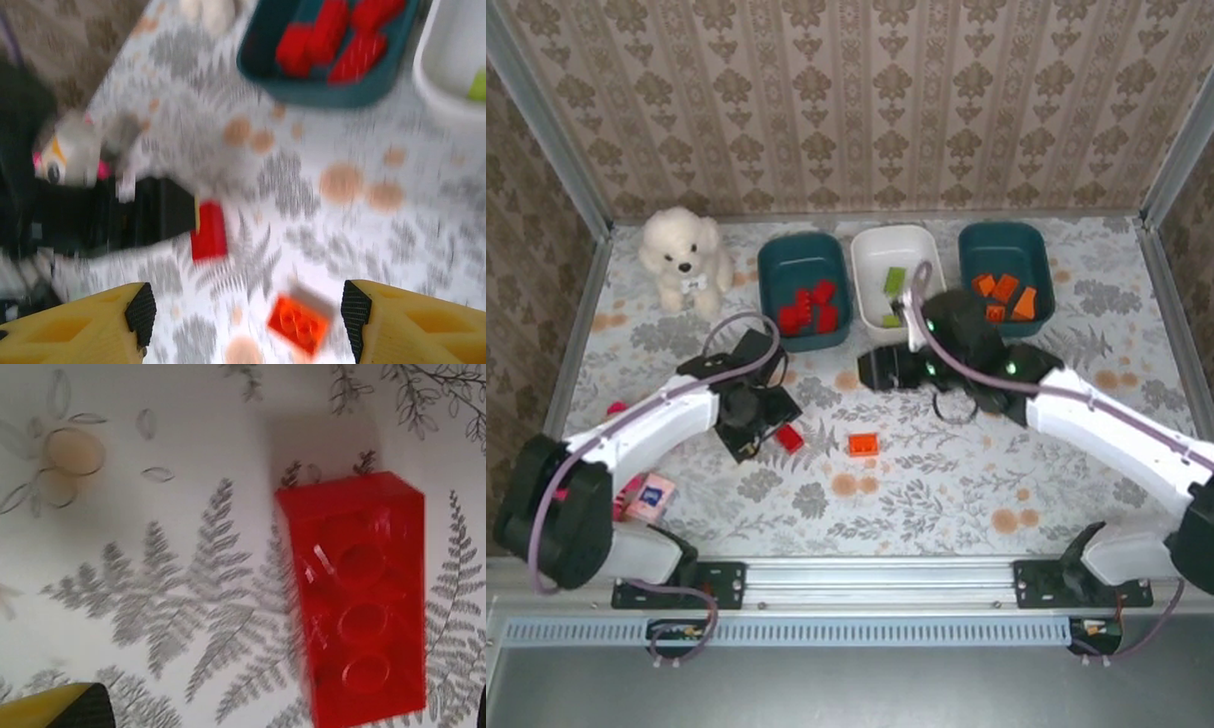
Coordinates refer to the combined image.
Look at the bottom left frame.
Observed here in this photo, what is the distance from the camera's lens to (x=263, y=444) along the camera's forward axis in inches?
4.75

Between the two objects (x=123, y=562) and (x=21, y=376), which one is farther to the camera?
(x=123, y=562)

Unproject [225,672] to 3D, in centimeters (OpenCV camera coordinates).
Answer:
(-0.5, 3.7, 14.7)

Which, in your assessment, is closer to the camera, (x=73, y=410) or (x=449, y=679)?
(x=73, y=410)

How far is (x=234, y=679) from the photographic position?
0.488 feet

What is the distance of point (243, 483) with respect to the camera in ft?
0.407

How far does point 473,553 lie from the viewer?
142mm

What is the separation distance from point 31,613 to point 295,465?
0.255 feet

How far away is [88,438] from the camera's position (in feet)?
0.379

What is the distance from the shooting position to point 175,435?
0.385 feet

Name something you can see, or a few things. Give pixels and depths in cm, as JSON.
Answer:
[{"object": "fern-printed white tablecloth", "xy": [130, 373], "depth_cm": 11.1}]

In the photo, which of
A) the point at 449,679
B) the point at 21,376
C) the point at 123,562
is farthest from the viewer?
the point at 449,679

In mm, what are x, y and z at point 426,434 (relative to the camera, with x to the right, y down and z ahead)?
(48, -30, 125)

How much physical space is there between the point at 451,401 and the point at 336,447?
33 mm

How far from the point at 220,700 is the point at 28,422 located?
93mm

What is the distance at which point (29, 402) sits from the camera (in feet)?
0.363

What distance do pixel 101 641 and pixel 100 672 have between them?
10 mm

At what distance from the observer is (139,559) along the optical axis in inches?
5.09
